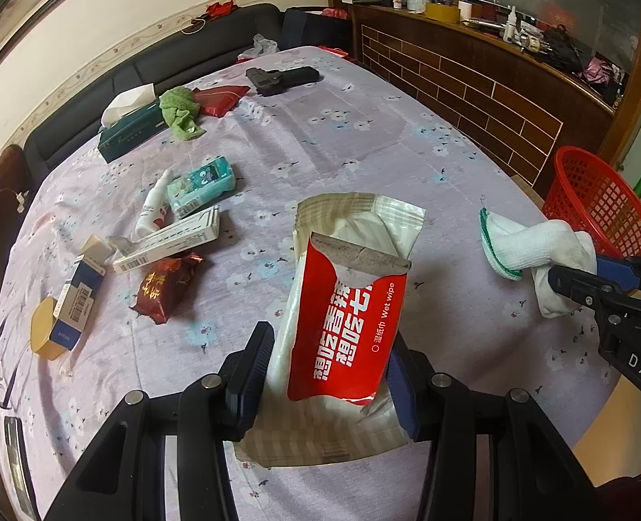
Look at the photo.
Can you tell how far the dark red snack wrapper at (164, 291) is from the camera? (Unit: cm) roughly 18.6 centimeters
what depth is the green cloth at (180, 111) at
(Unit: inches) roughly 13.8 inches
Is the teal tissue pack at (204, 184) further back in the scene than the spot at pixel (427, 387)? yes
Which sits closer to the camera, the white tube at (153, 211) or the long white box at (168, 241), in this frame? the long white box
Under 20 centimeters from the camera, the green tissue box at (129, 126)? no
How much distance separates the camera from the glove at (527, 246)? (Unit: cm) roughly 12.9 centimeters
